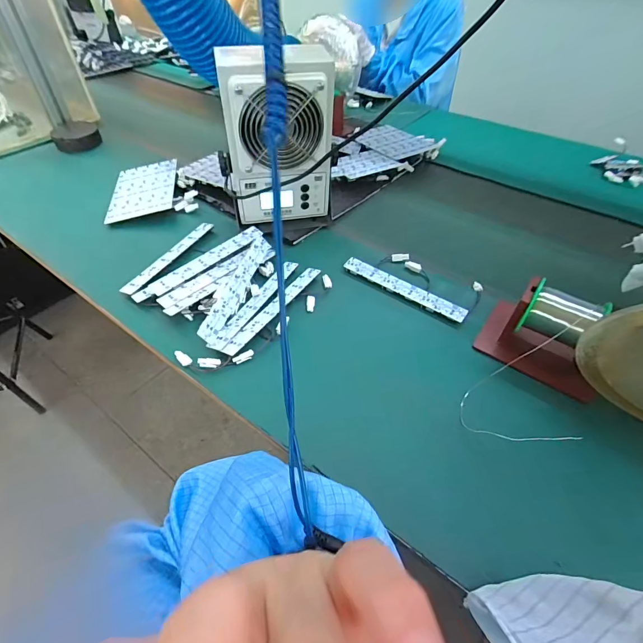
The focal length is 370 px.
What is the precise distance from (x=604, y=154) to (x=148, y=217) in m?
1.052

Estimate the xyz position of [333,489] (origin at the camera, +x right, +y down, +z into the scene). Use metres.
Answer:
(0.006, 0.088, 0.196)

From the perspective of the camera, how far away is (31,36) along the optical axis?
0.783 metres

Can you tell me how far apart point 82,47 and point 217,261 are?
4.586 feet

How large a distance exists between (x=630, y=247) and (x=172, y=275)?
1.869 ft

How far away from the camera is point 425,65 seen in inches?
47.27

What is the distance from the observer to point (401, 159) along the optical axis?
811 mm

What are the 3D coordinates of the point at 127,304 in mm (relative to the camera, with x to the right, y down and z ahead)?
(-273, -24, 524)

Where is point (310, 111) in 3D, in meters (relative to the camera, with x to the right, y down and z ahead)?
(-0.016, -0.285, 0.504)

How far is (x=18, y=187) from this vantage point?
0.792 metres

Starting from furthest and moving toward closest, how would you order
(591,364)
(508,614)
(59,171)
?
(59,171) > (591,364) > (508,614)

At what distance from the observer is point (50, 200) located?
0.792 meters

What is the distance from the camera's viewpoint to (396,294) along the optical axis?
0.543 meters

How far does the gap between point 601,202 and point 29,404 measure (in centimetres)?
161.2

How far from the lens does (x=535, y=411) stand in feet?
1.382

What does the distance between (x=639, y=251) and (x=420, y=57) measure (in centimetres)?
112.3

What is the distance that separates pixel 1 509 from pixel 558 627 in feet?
4.604

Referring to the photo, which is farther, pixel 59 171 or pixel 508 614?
pixel 59 171

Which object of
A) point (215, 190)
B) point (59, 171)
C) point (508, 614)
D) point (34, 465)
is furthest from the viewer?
point (34, 465)

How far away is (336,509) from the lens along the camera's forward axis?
0.190 meters

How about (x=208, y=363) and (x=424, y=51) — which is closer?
(x=208, y=363)

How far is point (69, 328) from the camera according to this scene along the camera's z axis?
58.71 inches

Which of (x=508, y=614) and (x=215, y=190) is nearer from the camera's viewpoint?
(x=508, y=614)
